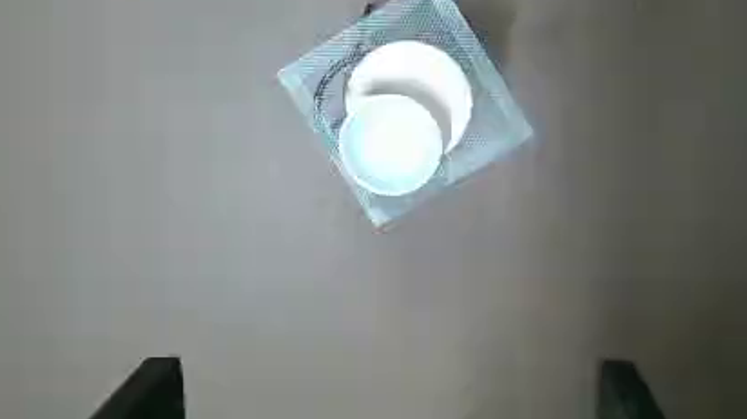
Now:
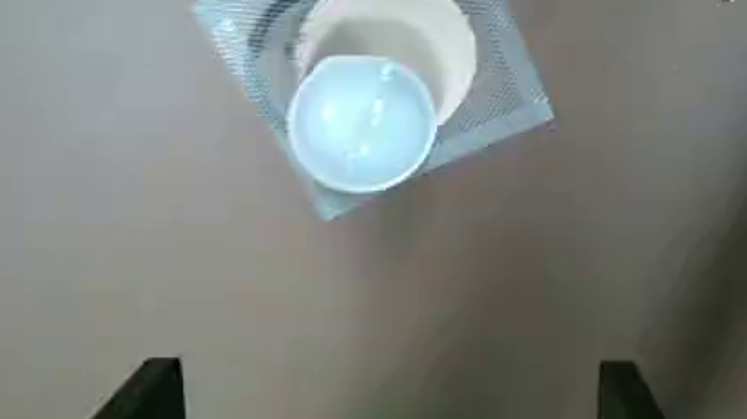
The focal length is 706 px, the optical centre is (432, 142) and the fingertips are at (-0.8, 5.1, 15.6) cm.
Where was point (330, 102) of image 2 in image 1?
[367, 128]
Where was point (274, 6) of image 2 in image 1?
[330, 70]
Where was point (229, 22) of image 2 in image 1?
[301, 81]
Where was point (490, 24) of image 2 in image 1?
[477, 71]
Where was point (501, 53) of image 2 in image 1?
[488, 91]
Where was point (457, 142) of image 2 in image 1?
[465, 162]
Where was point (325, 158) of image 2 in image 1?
[366, 170]
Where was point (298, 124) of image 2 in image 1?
[346, 144]
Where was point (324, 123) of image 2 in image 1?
[364, 144]
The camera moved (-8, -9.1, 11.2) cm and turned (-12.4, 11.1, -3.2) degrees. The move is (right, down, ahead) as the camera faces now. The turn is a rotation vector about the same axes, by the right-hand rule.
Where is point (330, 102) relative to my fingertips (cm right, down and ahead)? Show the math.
Same point in image 1: (367, 128)
Lens distortion: small
Without the rotation = (367, 128) rotated by (12.4, -11.1, 3.2) degrees = (226, -40)
Shift in y = -40 - 102 = -142 px
Pixels from centre = -40 - 142 = -182 px
Depth = (focal length * move down - pixels from centre * move ahead) / shift = (706 * (-9.1) - (-182) * 11.2) / (-142) = (-6424.6 - (-2038.4)) / (-142) = -4386.2 / (-142) = 30.9 cm
Right of the camera = (x - centre x) * depth / focal length = (330 - 432) * 30.9 / 706 = -4.5 cm
Down from the camera = (y - centre y) * depth / focal length = (102 - 142) * 30.9 / 706 = -1.8 cm
From the fingertips = (right, down, depth) - fingertips = (-4.5, -1.8, 30.9) - (-0.8, 5.1, 15.6) = (-3.7, -6.9, 15.3) cm
Between the fingers? no
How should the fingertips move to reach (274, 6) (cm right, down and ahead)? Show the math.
Same point in image 1: (330, 70)
Lens distortion: small
Without the rotation = (330, 70) rotated by (12.4, -11.1, 3.2) degrees = (184, -109)
Shift in y = -109 - 6 = -115 px
Pixels from centre = -109 - 142 = -251 px
Depth = (focal length * move down - pixels from centre * move ahead) / shift = (706 * (-9.1) - (-251) * 11.2) / (-115) = (-6424.6 - (-2811.2)) / (-115) = -3613.4 / (-115) = 31.4 cm
Right of the camera = (x - centre x) * depth / focal length = (274 - 432) * 31.4 / 706 = -7.0 cm
Down from the camera = (y - centre y) * depth / focal length = (6 - 142) * 31.4 / 706 = -6.0 cm
From the fingertips = (right, down, depth) - fingertips = (-7.0, -6.0, 31.4) - (-0.8, 5.1, 15.6) = (-6.2, -11.1, 15.8) cm
Between the fingers? no
